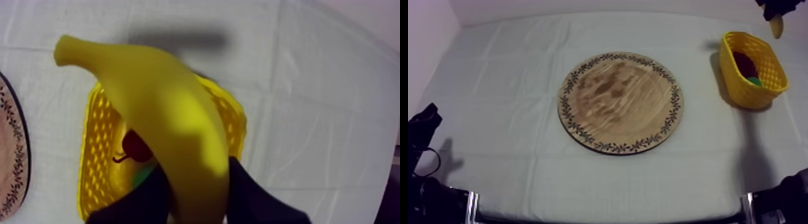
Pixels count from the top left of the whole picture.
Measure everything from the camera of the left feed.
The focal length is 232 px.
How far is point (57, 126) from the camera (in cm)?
29.7
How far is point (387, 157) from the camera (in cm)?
48.1
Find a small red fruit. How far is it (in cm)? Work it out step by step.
Pixel: (137, 148)
Opposite edges: (122, 145), (150, 158)
Size in the image = sqrt((150 - 122)^2 + (158 - 145)^2) = 31 px
Real size ≈ 4.1 cm
Depth = focal length * real size / size in the image = 232 * 4.1 / 31 = 30.7 cm
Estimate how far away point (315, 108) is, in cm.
39.8
